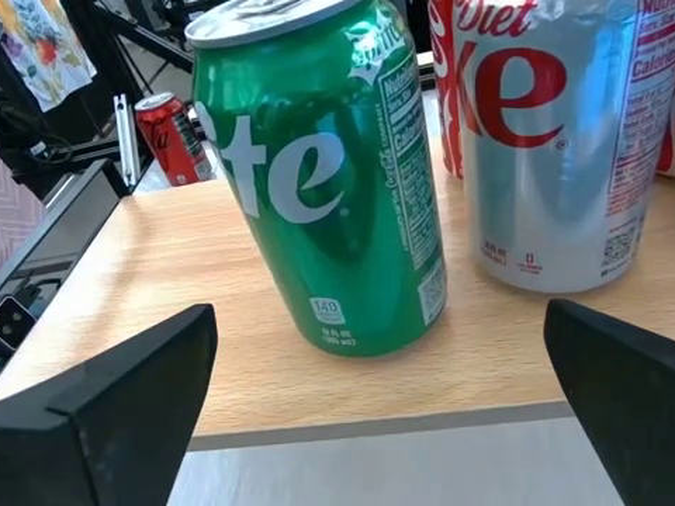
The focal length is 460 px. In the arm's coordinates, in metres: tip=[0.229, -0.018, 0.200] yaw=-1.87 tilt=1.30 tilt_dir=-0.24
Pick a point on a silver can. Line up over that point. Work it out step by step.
Silver can: at (551, 141)
Where the gripper would land: (411, 457)
Gap right in the picture ≈ 0.059 m
Gap up in the picture ≈ 0.056 m
Picture right, in the arm's axes = (cos(yaw), sin(yaw)) = (cos(-1.87), sin(-1.87)) = (-0.295, -0.956)
Picture up, in the arm's axes = (-sin(yaw), cos(yaw)) = (0.956, -0.295)
Move = gap right · picture right + gap up · picture up = 0.059 · (-0.295, -0.956) + 0.056 · (0.956, -0.295) = (0.036, -0.073) m
Target = tip + move = (0.229, -0.018) + (0.036, -0.073) = (0.265, -0.091) m
Length of the move = √(0.036² + (-0.073)²) = 0.081 m
Lined up before moving (within 0.02 m)? 0.081 ≥ 0.02, so no
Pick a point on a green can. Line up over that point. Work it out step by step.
Green can: at (318, 183)
Where the gripper would land: (411, 457)
Gap right in the picture ≈ -0.011 m
Gap up in the picture ≈ 0.032 m
Picture right, in the arm's axes = (cos(yaw), sin(yaw)) = (cos(-1.87), sin(-1.87)) = (-0.295, -0.956)
Picture up, in the arm's axes = (-sin(yaw), cos(yaw)) = (0.956, -0.295)
Move = gap right · picture right + gap up · picture up = -0.011 · (-0.295, -0.956) + 0.032 · (0.956, -0.295) = (0.034, 0.001) m
Target = tip + move = (0.229, -0.018) + (0.034, 0.001) = (0.263, -0.017) m
Length of the move = √(0.034² + 0.001²) = 0.034 m
Lined up before moving (within 0.02 m)? 0.034 ≥ 0.02, so no
